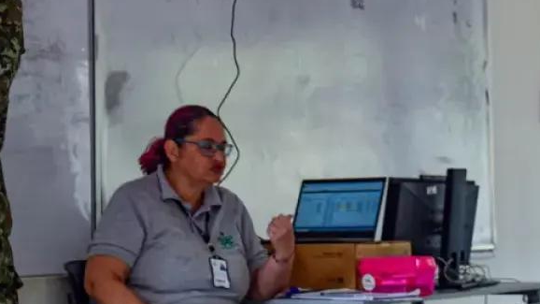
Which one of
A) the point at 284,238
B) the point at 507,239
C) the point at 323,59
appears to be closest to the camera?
the point at 284,238

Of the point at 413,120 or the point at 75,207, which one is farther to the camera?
the point at 413,120

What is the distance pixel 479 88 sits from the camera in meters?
5.32

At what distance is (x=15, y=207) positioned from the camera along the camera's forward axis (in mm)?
3439

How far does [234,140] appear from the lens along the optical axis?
415cm

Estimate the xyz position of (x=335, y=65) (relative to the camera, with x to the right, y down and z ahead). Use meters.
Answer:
(0.23, -0.30, 4.54)

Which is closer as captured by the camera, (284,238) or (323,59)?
(284,238)

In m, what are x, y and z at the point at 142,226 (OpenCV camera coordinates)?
(-0.33, 0.20, 3.44)

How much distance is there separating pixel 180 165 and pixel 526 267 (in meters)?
2.51

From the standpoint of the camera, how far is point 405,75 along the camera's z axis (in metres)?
4.89

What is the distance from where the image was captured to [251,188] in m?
4.19

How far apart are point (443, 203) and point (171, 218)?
98 cm

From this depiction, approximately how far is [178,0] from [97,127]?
509mm

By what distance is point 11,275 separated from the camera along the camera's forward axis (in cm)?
293

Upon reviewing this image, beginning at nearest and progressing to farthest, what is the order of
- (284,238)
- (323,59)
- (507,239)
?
1. (284,238)
2. (323,59)
3. (507,239)

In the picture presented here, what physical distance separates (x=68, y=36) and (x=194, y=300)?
2.64 feet

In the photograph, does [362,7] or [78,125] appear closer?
[78,125]

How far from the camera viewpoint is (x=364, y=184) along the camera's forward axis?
3.89 metres

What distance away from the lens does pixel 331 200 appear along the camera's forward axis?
3.95m

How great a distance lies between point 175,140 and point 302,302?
560 millimetres

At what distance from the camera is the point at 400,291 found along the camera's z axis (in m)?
3.55

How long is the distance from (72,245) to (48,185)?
0.19 m

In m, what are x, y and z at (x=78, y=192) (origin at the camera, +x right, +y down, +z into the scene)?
(-0.53, 0.11, 3.62)
